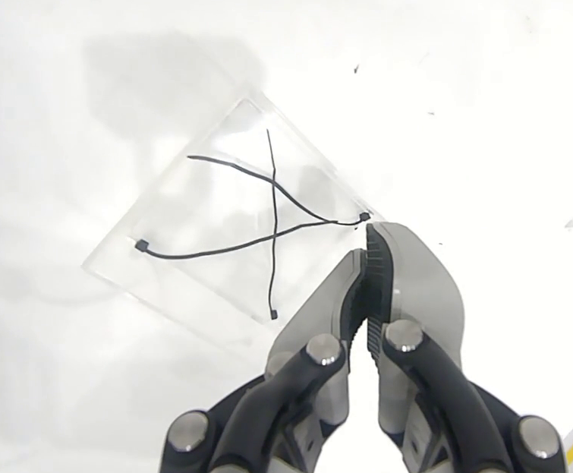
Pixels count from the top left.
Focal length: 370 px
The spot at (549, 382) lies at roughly 0.27 m from the camera.
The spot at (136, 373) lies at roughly 0.21 m from the camera.
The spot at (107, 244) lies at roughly 0.19 m from the camera.
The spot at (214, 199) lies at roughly 0.19 m from the camera.
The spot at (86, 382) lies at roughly 0.21 m from the camera.
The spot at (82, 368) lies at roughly 0.20 m from the camera.
